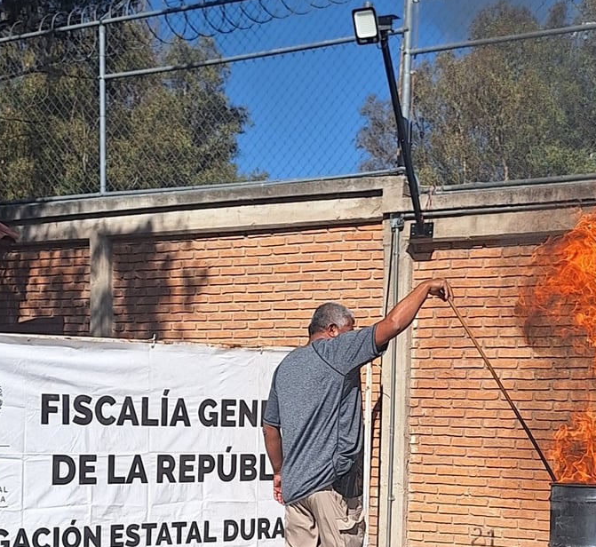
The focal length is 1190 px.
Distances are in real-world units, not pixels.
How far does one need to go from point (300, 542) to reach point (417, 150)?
4.94 meters

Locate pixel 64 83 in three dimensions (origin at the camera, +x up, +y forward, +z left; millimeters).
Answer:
(2017, 12847, 2488)

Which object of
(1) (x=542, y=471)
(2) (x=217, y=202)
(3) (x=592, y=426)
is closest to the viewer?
(3) (x=592, y=426)

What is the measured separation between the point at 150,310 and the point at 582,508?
6.10m

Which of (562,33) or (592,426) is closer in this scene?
(592,426)

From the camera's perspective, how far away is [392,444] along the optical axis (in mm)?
10072

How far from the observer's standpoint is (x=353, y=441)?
6855mm

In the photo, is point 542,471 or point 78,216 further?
point 78,216

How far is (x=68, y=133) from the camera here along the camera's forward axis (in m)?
12.9

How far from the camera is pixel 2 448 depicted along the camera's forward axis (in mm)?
8246

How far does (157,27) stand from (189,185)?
159 cm

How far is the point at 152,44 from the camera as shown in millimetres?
12064

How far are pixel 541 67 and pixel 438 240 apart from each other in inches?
71.6

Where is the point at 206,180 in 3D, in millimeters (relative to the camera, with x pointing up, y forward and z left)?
(949, 12297, 937)

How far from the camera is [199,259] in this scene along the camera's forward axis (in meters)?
11.3

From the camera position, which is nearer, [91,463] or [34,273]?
[91,463]

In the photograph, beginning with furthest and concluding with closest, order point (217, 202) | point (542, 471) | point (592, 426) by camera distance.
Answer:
point (217, 202) > point (542, 471) > point (592, 426)

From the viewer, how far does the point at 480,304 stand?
32.0ft

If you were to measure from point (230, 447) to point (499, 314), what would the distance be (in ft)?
7.93

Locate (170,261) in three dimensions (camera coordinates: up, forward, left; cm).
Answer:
(11, 1149, 122)

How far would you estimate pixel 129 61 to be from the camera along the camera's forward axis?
12.2 m

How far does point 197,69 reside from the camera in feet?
39.0

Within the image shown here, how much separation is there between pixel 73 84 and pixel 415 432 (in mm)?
5479
